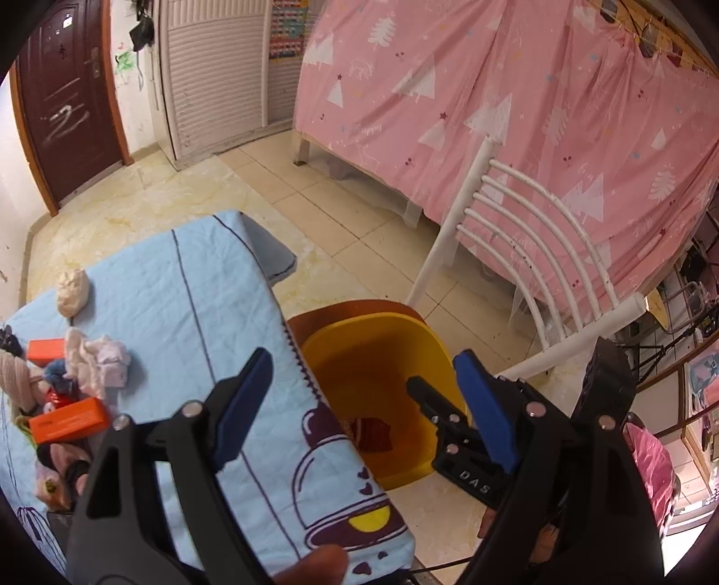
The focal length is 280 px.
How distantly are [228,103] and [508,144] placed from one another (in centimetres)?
177.7

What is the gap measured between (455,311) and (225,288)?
3.723 feet

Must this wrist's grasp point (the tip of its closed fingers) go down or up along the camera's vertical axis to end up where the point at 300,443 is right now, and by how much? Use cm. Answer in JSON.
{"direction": "down", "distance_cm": 8.4}

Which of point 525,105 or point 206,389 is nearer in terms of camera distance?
point 206,389

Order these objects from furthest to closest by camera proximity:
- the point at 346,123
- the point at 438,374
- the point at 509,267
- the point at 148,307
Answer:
the point at 346,123, the point at 509,267, the point at 438,374, the point at 148,307

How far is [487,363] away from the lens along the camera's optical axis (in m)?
1.09

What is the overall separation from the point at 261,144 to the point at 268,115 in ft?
0.94

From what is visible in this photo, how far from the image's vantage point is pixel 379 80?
40.66 inches

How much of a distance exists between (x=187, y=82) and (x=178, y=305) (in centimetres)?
180.7

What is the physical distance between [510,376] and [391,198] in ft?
3.98

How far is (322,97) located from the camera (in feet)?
4.09

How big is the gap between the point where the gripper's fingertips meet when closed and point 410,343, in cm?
30.0

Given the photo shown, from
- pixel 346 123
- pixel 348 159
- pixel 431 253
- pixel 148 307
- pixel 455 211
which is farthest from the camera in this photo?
pixel 348 159

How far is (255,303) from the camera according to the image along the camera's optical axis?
242 millimetres

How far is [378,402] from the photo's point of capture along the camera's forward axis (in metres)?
0.50

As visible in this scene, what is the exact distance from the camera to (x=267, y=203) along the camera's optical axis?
1.44 m

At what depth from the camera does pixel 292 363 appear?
8.59 inches

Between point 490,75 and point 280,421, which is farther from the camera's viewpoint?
point 490,75

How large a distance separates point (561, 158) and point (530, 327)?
2.678ft

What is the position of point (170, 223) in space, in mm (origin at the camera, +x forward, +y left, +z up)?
(1247, 1076, 339)

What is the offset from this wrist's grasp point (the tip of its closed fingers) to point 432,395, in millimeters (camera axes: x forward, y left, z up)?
(50, -49, -43)

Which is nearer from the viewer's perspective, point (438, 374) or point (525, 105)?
point (438, 374)

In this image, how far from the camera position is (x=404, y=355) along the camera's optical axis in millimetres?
441

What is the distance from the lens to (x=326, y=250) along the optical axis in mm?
1309

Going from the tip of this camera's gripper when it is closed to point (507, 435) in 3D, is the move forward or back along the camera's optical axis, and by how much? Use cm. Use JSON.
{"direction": "back", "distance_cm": 6.7}

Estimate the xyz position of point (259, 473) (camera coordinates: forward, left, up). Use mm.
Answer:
(156, 76, -137)

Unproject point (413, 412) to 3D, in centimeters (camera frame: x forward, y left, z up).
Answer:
(46.3, -9.1, -23.4)
